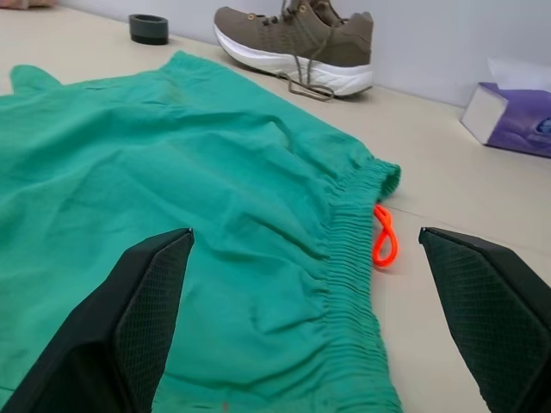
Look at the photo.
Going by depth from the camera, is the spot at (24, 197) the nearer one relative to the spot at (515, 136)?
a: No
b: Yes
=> b
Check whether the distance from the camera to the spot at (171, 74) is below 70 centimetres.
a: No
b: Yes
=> b
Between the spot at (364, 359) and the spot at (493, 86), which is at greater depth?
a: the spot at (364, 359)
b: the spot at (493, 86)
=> b
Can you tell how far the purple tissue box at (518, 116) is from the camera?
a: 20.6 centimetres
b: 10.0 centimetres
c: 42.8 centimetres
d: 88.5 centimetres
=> c
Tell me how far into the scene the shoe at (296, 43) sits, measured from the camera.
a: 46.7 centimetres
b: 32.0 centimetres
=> a
